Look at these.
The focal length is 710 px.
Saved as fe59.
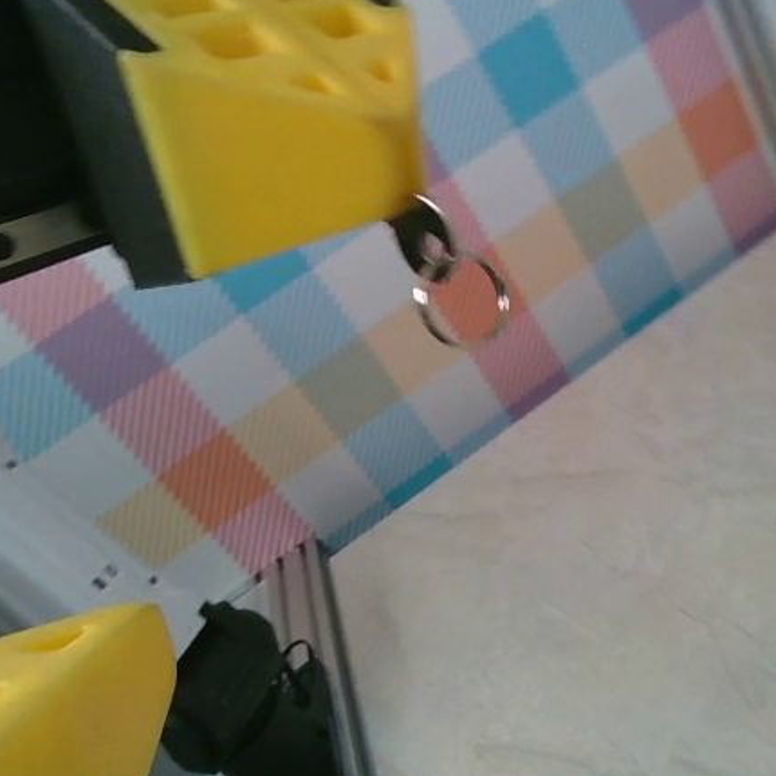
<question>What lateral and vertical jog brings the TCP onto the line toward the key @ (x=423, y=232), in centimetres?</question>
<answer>Move 0.9 cm to the left and 4.4 cm up to align with the key @ (x=423, y=232).</answer>
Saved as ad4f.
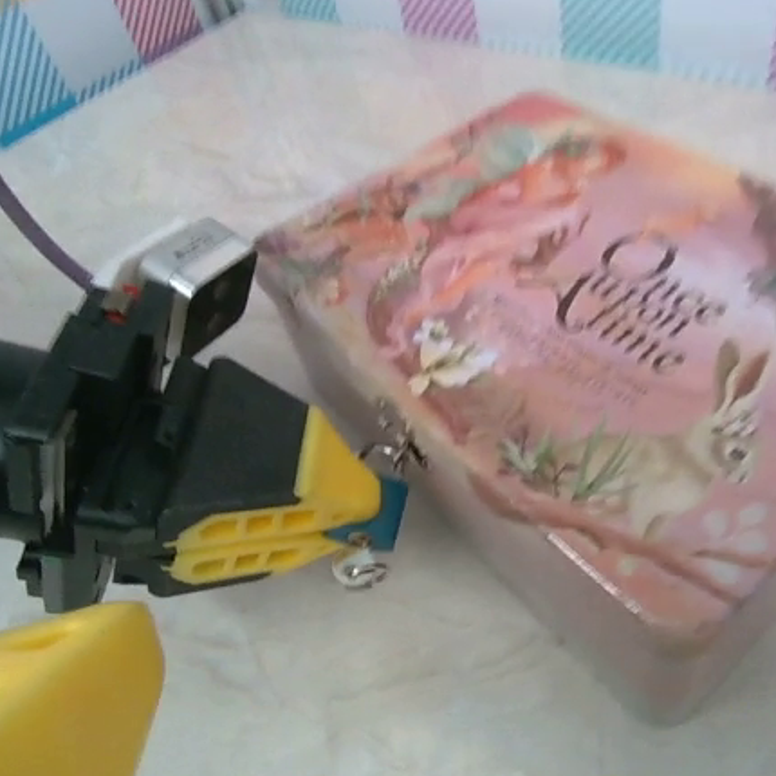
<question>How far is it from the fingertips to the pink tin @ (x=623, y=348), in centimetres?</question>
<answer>About 16.2 cm from the pink tin @ (x=623, y=348).</answer>
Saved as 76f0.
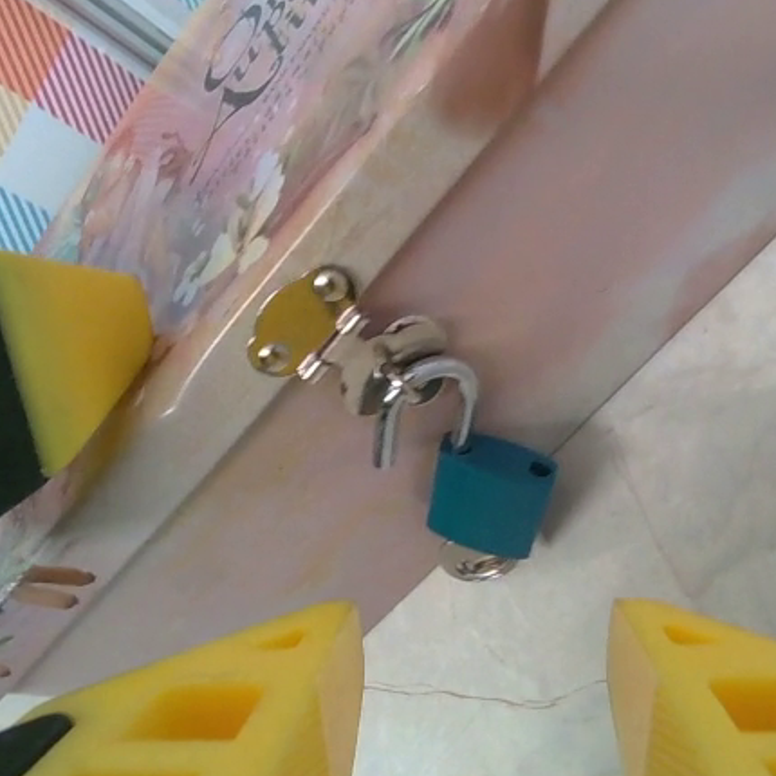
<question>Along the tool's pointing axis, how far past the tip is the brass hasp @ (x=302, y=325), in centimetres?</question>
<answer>Approximately 4.0 cm.</answer>
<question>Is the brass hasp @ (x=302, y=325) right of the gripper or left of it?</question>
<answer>Left, that's it.</answer>
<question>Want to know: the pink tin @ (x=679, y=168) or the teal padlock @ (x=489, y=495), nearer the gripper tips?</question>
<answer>The teal padlock sits closer.</answer>
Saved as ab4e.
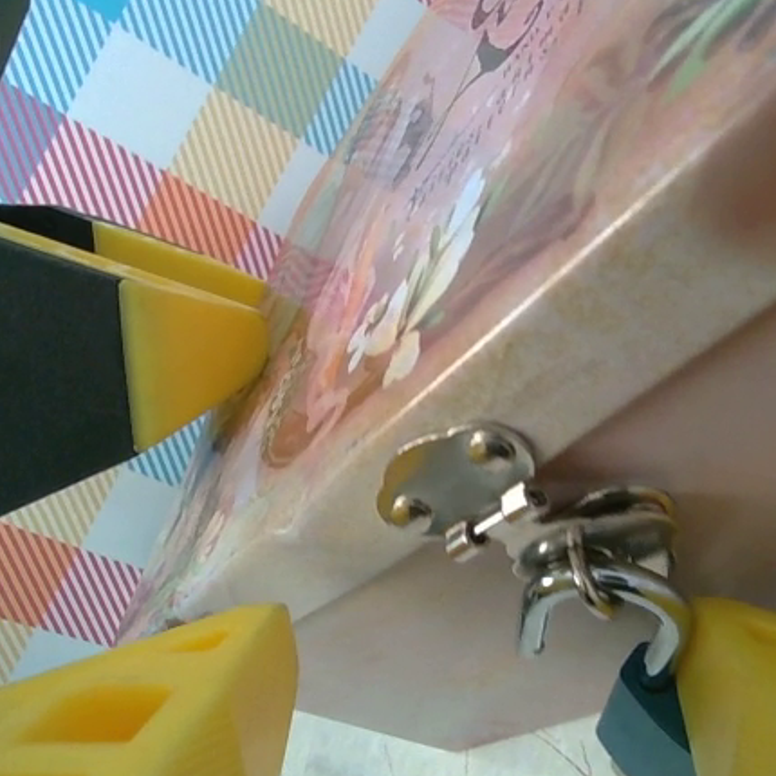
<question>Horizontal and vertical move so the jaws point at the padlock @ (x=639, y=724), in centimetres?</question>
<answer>Just 2.1 cm to the right and 1.0 cm down.</answer>
